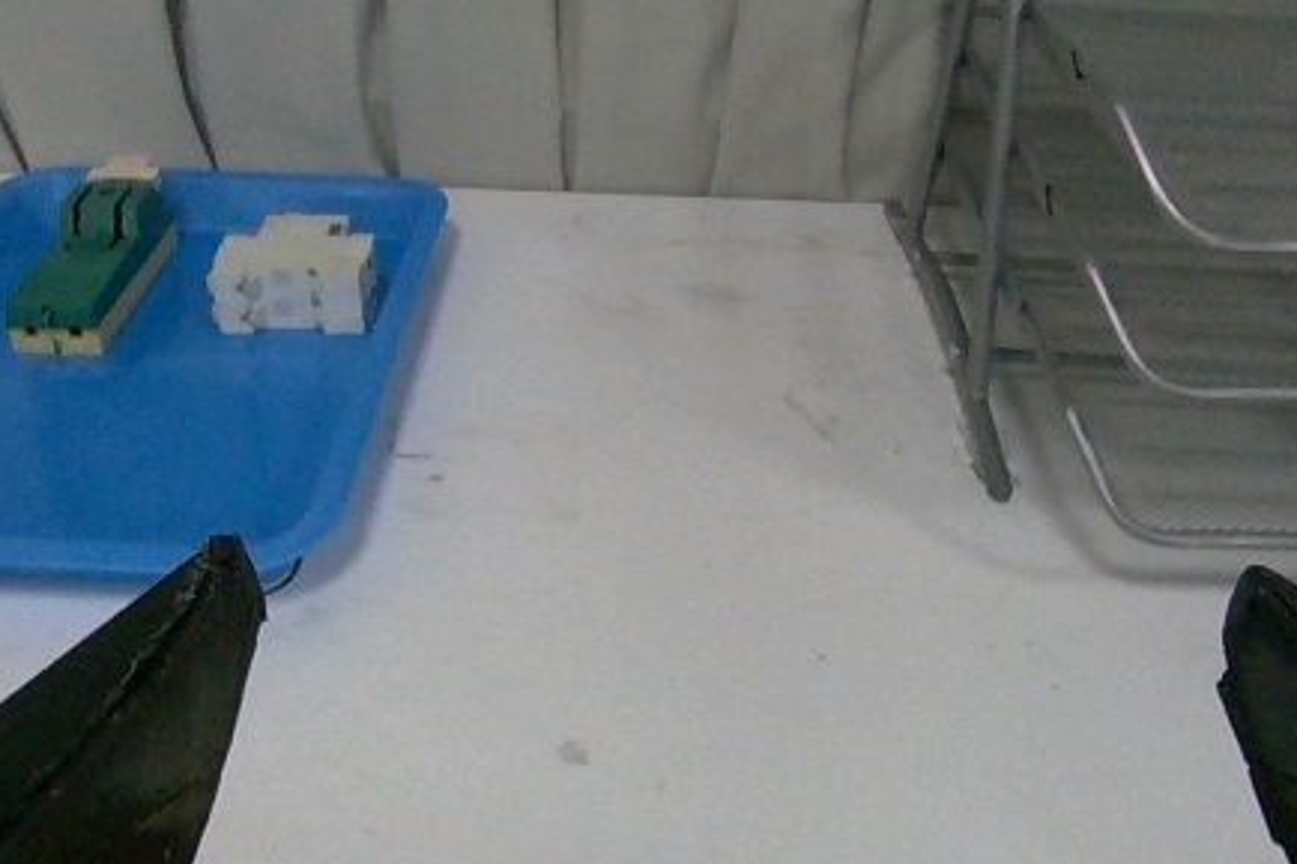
Checking: how far is the rack from my camera right now? 554mm
How far is the green-and-cream block from me, looking through this camera? 598mm
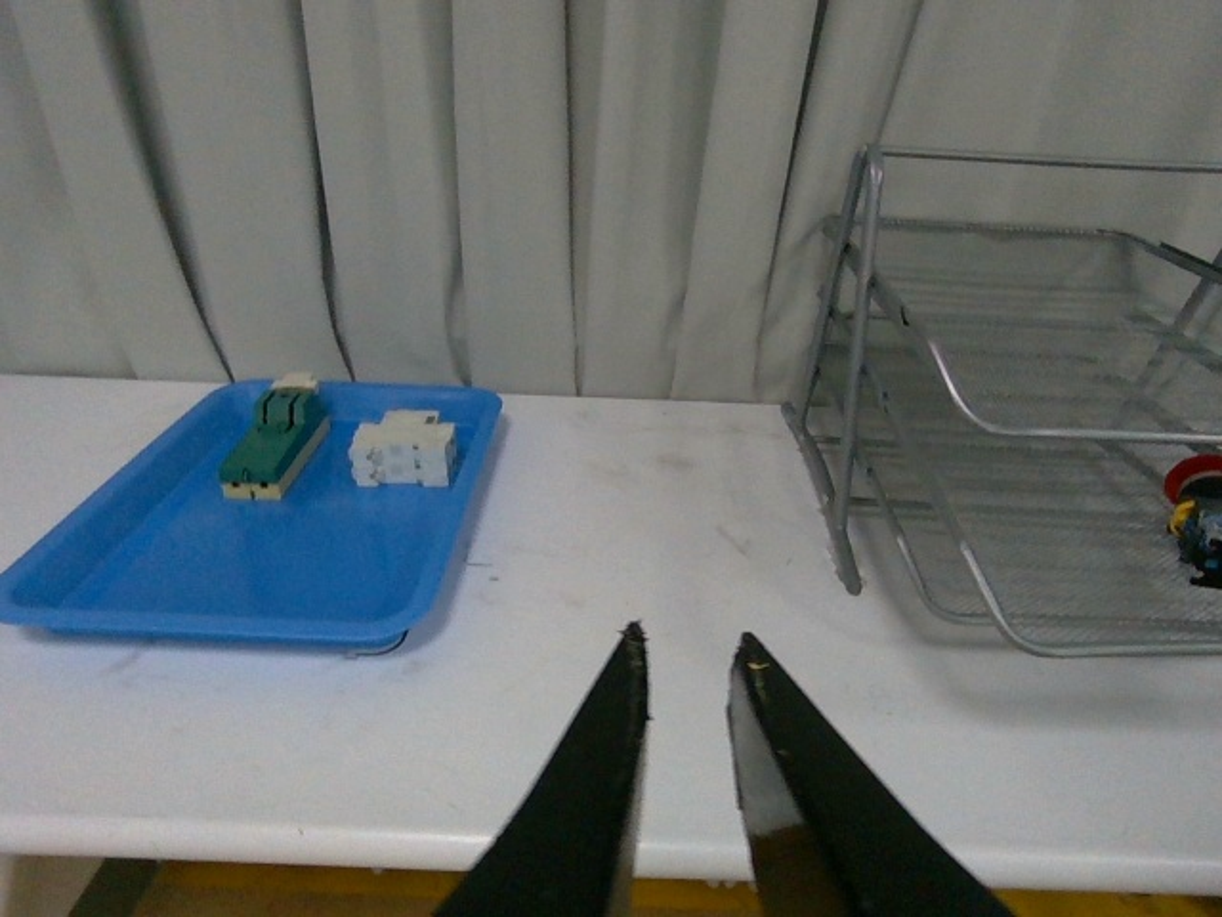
Checking: how far is the button from my camera right now? 382mm
How far is the rack from me, looking through this camera? 525mm
